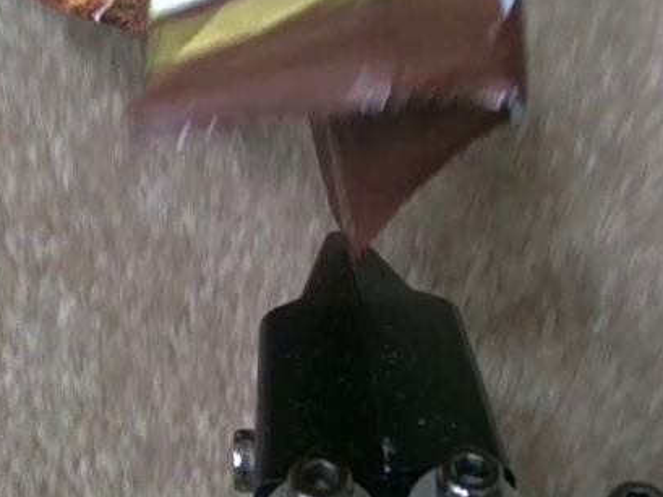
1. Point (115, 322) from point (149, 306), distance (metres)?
0.007
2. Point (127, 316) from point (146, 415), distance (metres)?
0.016
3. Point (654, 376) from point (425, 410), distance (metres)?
0.064
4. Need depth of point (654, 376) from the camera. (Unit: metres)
0.155
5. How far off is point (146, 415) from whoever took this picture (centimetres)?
15.4
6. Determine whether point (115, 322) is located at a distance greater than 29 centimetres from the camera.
No
